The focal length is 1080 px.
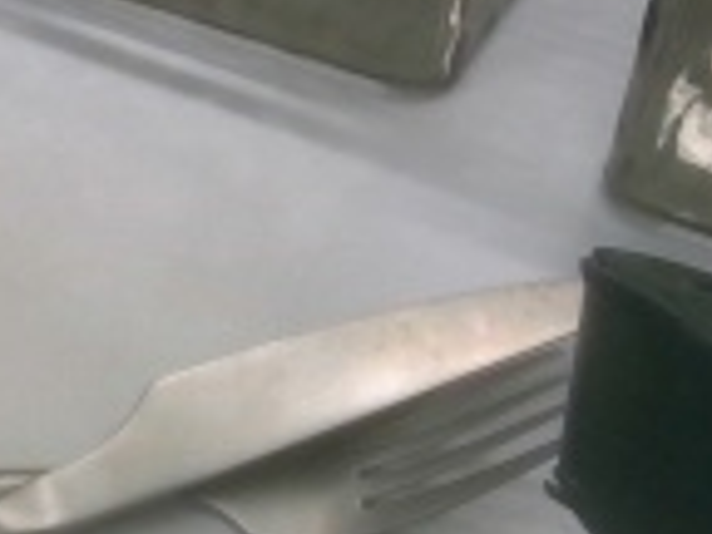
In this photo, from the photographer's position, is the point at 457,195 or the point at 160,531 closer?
the point at 160,531

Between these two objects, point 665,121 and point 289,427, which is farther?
point 665,121

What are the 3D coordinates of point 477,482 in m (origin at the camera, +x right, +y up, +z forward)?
(0.020, -0.038, 0.200)

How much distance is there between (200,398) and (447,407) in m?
0.046

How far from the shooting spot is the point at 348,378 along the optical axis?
209mm

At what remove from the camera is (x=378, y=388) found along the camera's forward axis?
0.208 m

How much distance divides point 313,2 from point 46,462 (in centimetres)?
12.7

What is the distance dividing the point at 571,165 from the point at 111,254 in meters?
0.105

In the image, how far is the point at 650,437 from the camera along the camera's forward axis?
0.096 m

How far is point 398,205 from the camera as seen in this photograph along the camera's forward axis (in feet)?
0.802

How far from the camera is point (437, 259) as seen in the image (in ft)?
0.771

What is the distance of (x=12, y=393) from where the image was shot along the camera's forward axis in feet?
0.676

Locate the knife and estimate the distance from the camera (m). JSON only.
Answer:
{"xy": [239, 422], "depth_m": 0.201}

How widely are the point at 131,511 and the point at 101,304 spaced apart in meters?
0.049

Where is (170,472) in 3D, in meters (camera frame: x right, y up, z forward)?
(-0.034, -0.037, 0.194)

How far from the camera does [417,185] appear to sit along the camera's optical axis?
9.78 inches

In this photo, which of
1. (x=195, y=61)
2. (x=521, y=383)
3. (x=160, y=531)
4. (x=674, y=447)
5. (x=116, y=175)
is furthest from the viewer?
(x=195, y=61)

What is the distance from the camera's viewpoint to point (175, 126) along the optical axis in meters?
0.258
